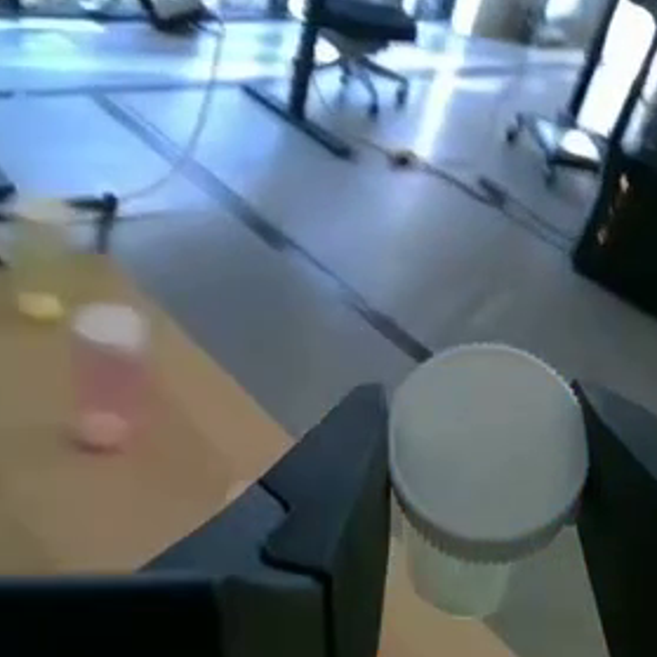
object width the pink bottle (centimetres) = 2.6
the pink bottle camera range (centimetres) = 30.0
